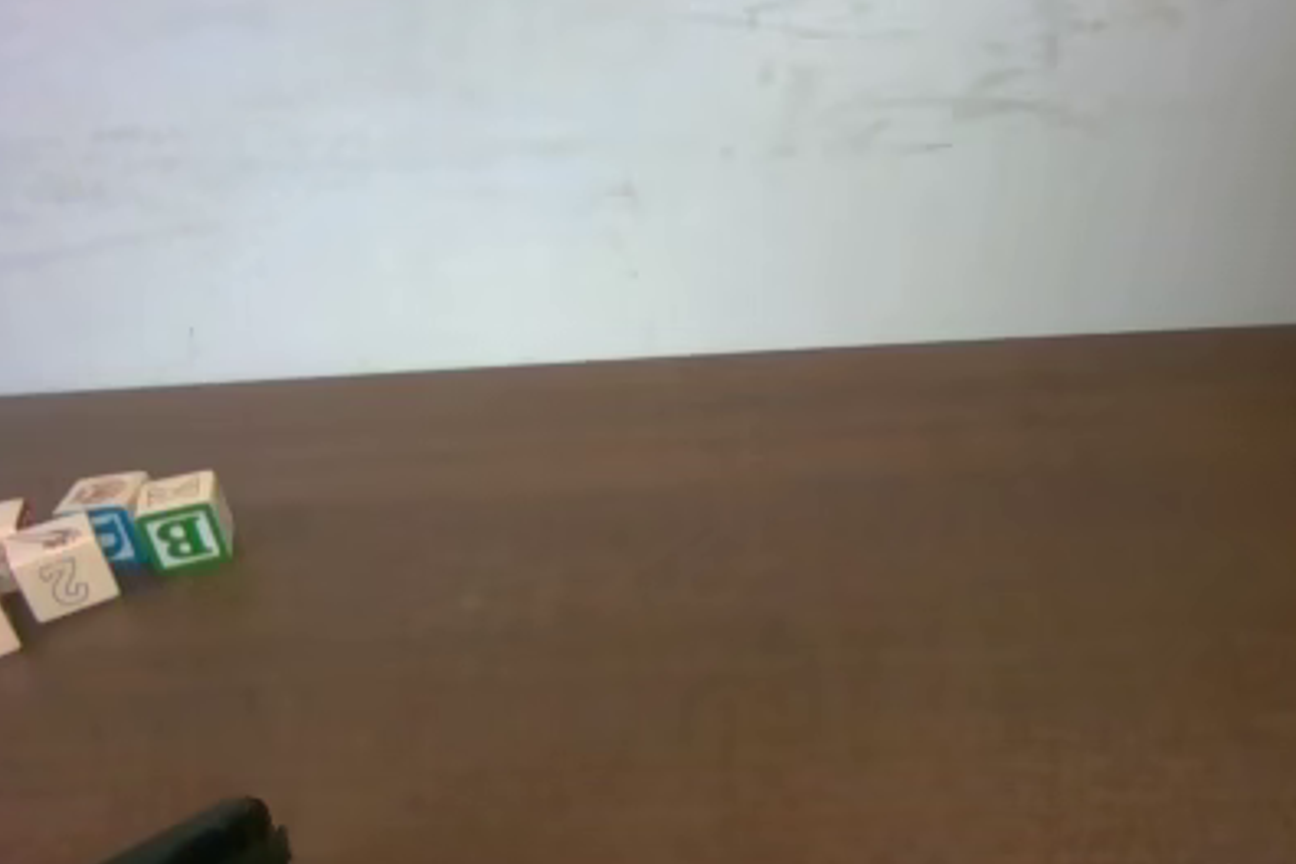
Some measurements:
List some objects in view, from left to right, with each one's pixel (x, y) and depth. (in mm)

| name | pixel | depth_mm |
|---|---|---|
| wooden alphabet block | [60, 567] | 423 |
| wooden alphabet block | [109, 502] | 449 |
| wooden alphabet block | [184, 522] | 449 |

